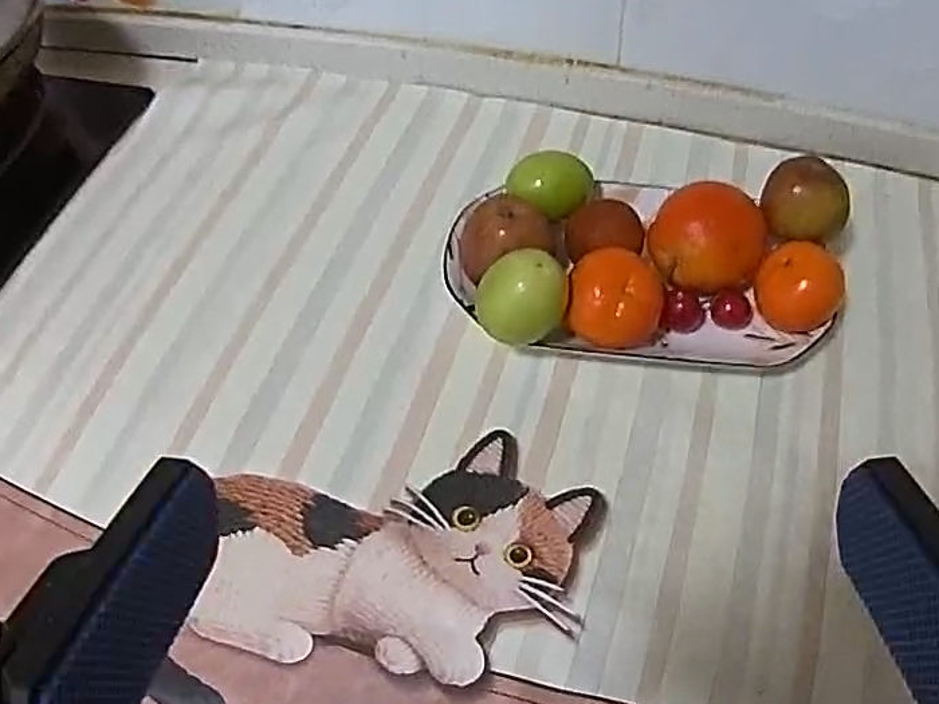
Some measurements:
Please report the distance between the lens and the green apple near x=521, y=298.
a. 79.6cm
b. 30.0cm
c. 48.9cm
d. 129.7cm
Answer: c.
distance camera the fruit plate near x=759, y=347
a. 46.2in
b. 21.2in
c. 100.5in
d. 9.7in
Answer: b.
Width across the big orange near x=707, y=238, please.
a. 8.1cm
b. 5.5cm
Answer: a.
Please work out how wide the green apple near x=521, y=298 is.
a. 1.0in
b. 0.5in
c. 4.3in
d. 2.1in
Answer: d.
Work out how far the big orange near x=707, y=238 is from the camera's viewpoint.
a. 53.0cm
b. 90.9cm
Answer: a.
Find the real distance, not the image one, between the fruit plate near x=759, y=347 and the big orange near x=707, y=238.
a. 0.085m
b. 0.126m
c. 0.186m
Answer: a.
